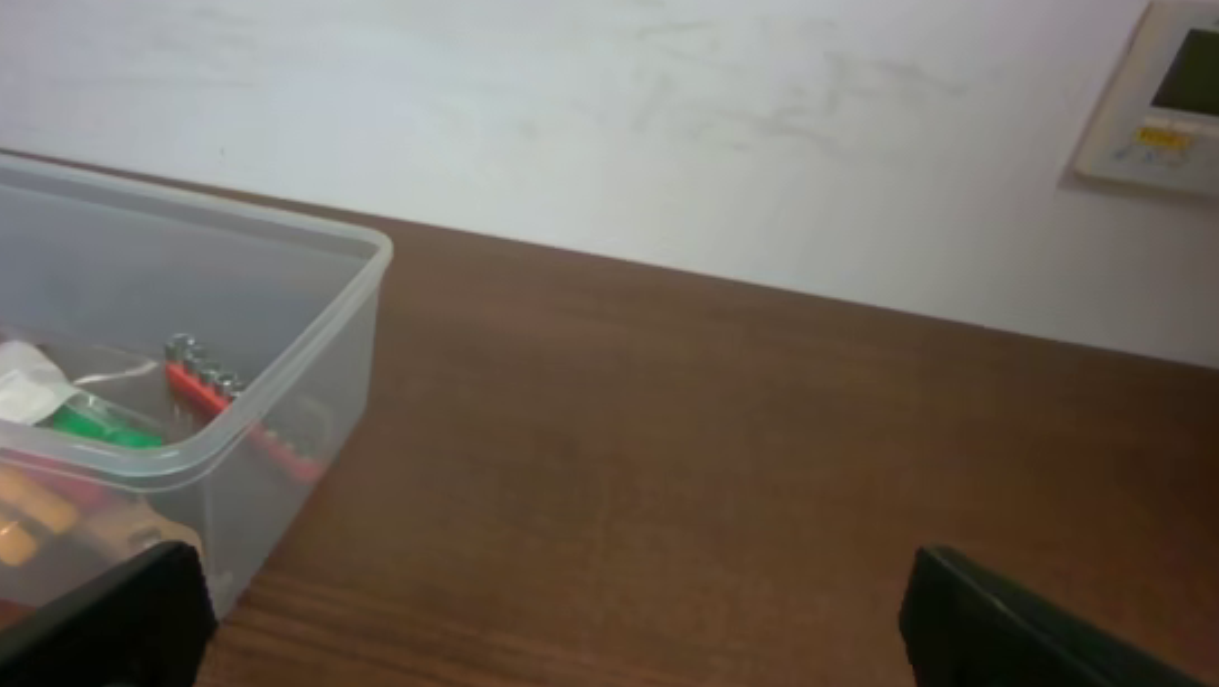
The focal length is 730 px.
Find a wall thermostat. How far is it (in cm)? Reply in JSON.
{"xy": [1177, 135], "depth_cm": 52.0}
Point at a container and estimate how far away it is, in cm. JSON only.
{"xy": [90, 262], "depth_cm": 39.5}
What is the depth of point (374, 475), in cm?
35.9
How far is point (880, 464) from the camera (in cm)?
42.7
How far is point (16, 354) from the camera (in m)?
0.31
